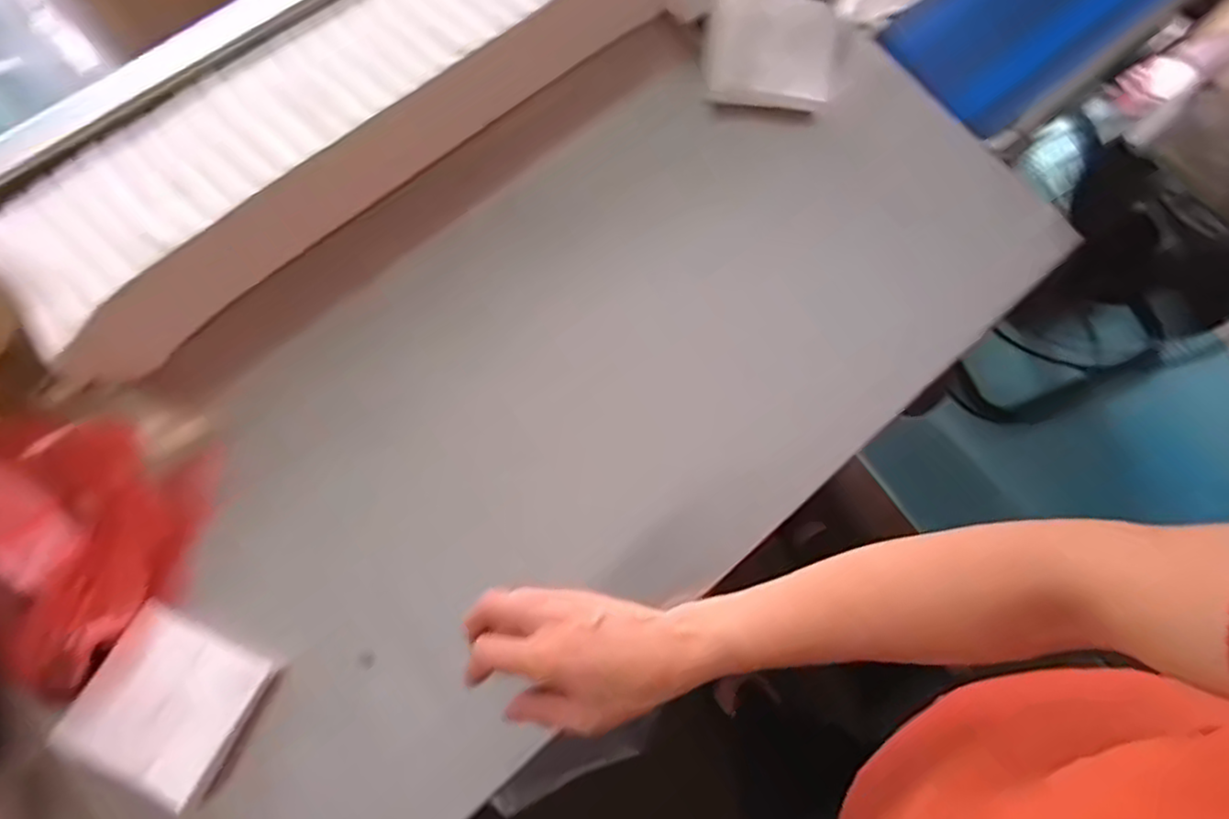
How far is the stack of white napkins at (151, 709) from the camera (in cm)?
45.3
